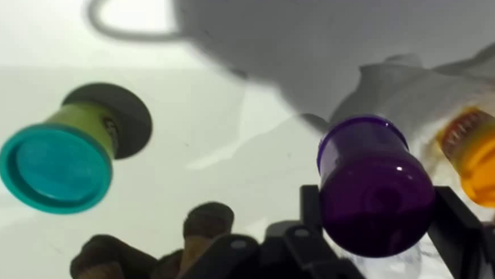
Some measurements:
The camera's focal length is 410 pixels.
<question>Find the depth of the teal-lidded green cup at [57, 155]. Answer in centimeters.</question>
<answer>20.6 cm from the camera.</answer>
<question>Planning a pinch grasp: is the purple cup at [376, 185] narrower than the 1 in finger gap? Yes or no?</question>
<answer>no</answer>
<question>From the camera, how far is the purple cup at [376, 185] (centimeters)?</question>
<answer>The depth is 15.3 cm.</answer>
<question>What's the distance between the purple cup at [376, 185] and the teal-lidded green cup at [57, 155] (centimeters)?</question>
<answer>Estimated: 15.8 cm.</answer>
